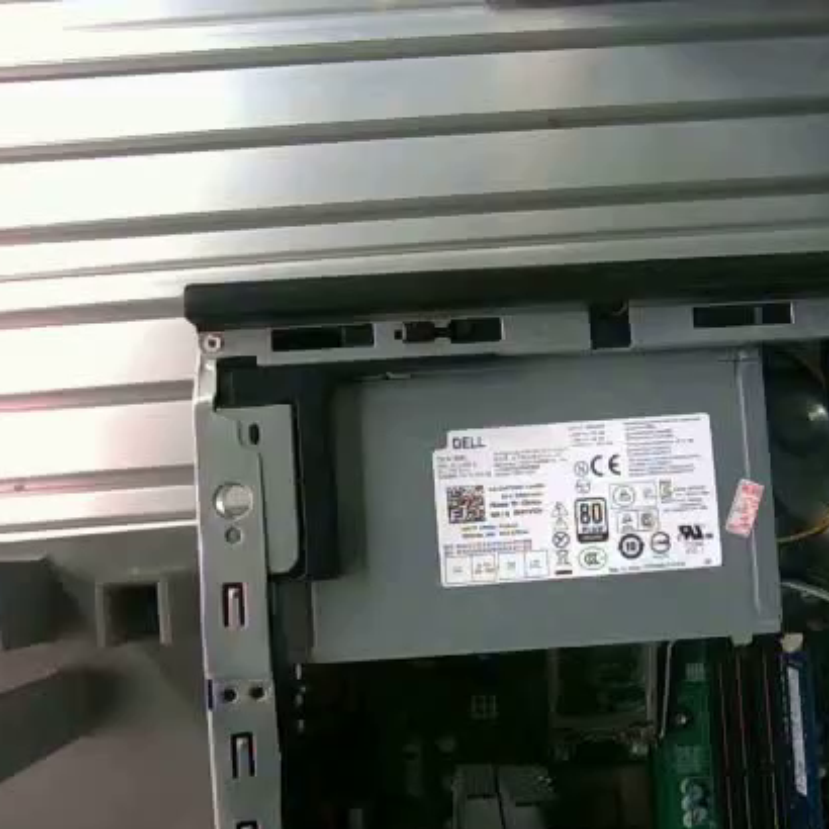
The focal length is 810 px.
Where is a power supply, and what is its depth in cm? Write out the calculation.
Position in the image: (532, 506)
Endpoints: (340, 513), (746, 491)
Apparent span = sqrt((746 - 340)^2 + (513 - 491)^2) = 407 px
True span: about 11.2 cm
Depth = focal length * true span / apparent span = 810 * 11.2 / 407 = 22.3 cm
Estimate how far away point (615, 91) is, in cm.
39.1
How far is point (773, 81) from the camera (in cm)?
39.4
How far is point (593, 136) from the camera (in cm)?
39.0
